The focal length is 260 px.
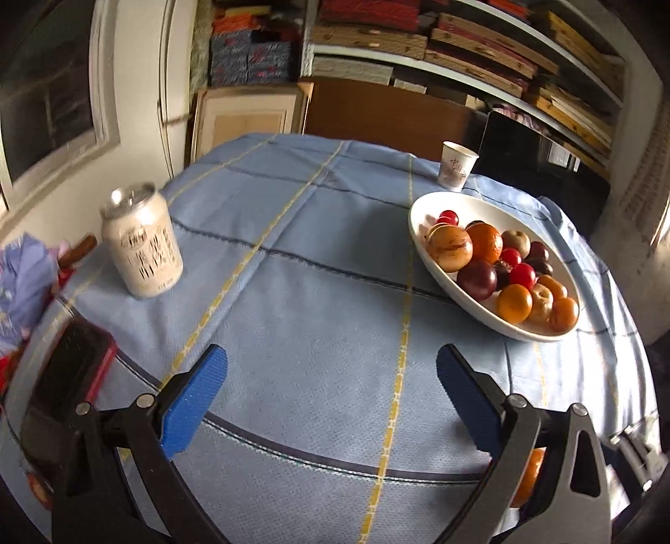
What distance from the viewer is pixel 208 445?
123 millimetres

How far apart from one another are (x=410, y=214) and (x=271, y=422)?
0.24 metres

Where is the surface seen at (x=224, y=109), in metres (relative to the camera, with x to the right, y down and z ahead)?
(-0.563, -0.876, 1.063)

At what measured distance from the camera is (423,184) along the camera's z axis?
17.24 inches

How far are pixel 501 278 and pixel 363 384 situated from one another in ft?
0.59

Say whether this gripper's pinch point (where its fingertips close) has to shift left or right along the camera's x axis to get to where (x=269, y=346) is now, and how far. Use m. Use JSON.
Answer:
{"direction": "left", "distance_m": 0.046}

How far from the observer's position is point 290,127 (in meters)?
1.10

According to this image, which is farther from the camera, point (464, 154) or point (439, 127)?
point (439, 127)

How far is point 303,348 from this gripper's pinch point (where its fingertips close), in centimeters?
6.1

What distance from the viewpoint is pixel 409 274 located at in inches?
9.96

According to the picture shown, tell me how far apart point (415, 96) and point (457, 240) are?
3.766 ft

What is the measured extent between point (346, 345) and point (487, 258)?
0.519 feet

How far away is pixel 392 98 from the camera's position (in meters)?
0.99

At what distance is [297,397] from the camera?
0.518ft

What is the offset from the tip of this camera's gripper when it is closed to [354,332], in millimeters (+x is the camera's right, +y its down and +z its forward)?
(18, 9, 70)

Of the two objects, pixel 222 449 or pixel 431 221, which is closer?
pixel 222 449

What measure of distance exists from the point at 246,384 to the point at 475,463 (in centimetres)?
17.5

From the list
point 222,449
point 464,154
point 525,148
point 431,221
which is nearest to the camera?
point 222,449

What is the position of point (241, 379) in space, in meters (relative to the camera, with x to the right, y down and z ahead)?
(-0.062, 0.071, 0.161)

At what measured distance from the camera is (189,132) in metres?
1.16

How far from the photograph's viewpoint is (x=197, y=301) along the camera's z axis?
20.1 cm

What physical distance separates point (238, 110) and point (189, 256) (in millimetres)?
1221

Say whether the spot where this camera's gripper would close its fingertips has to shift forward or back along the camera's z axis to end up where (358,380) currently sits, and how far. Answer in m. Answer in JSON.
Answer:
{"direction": "forward", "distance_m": 0.040}

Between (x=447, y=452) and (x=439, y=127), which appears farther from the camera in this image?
(x=439, y=127)

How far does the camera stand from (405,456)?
0.435ft

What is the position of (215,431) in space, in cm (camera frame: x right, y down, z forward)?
(-7.4, 9.9, 13.1)

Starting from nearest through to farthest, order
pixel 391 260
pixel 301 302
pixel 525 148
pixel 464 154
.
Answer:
1. pixel 301 302
2. pixel 391 260
3. pixel 464 154
4. pixel 525 148
